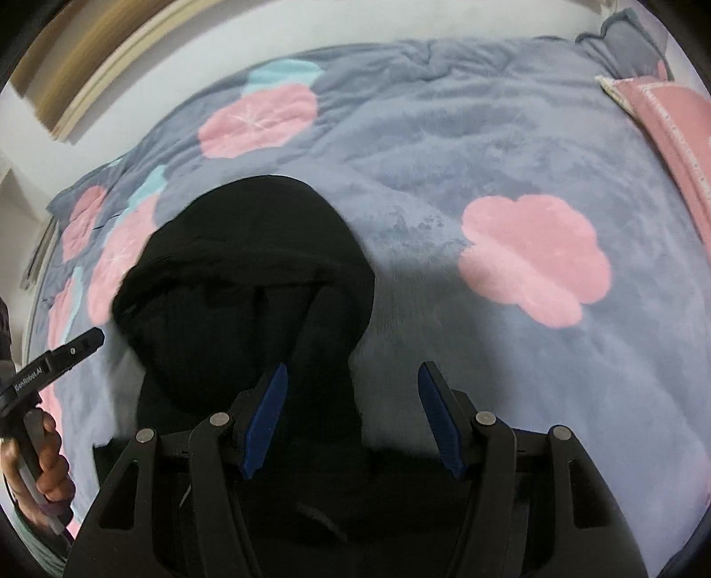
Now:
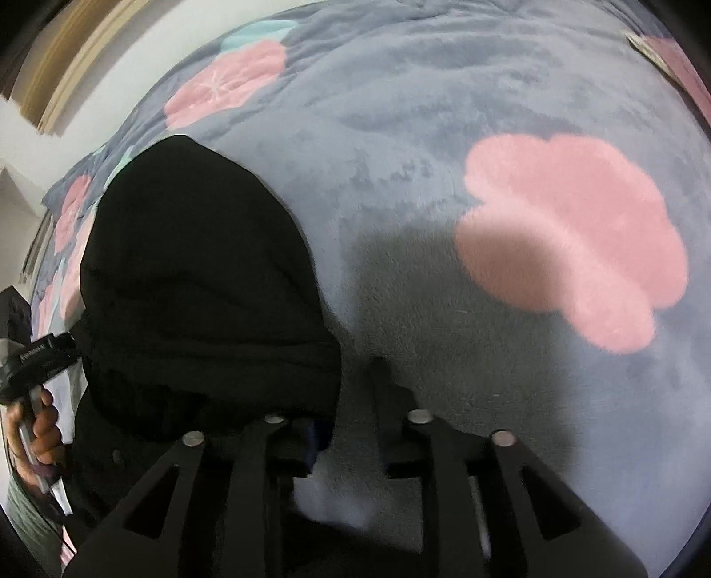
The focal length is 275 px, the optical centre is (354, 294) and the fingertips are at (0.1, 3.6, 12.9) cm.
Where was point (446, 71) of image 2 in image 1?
[449, 139]
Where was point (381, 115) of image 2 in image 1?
[406, 179]
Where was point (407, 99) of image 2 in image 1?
[424, 167]
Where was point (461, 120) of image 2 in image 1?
[459, 185]
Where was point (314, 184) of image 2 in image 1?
[369, 226]
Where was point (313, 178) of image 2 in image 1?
[368, 222]
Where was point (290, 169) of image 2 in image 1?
[350, 213]
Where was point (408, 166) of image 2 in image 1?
[428, 219]
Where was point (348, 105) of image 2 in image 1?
[382, 166]
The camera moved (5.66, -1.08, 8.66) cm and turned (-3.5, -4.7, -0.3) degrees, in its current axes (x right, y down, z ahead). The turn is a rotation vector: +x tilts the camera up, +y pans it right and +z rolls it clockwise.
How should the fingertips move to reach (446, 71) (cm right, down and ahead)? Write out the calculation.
Match in image 1: (449, 139)
Lens distortion: too large to triangulate
Depth by eye ≈ 15.4 cm
Right of the camera ≈ 7.3 cm
Down from the camera ≈ -17.7 cm
Offset = (right, down, depth) − fingertips = (7.3, -17.7, 15.4) − (0.1, 3.6, 12.9) = (7.2, -21.3, 2.5) cm
Between the fingers? no
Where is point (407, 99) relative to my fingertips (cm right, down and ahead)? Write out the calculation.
Match in image 1: (424, 167)
Lens distortion: noticeable, but triangulation still works here
With the camera's turn undone = (424, 167) rotated by (3.5, 4.7, 0.3) degrees = (452, 143)
Disparity in x = 452 − 407 = 45 px
Pixels from centre = 452 − 354 = 98 px
Depth = (focal length × move right − pixels from centre × move ahead) / disparity = (275 × 5.66 − 98 × 8.66) / 45 = (1556.5 − 848.68) / 45 = 707.82 / 45 = 15.7 cm
Right of the camera ≈ 3.8 cm
Down from the camera ≈ -14.0 cm
Offset = (right, down, depth) − fingertips = (3.8, -14.0, 15.7) − (0.1, 3.6, 12.9) = (3.7, -17.6, 2.8) cm
Between the fingers? no
